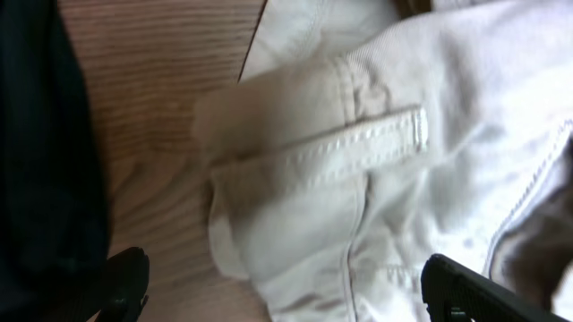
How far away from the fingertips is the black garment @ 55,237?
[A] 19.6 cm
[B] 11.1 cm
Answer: [B] 11.1 cm
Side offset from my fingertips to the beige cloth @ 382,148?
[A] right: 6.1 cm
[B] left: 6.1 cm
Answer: [A] right: 6.1 cm
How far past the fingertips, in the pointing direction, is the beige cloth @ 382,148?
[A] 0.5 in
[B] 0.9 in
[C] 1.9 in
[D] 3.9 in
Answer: [D] 3.9 in
